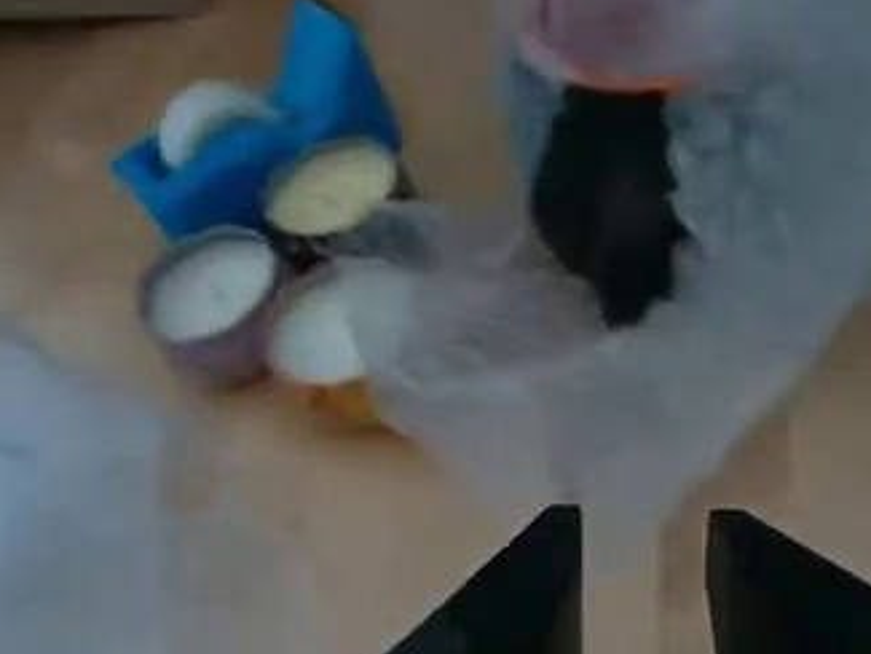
Measured sideways from the fingers, the position of the blue package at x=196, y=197 is 161 mm to the left.
To be level with the blue package, the gripper must still advance 266 mm.
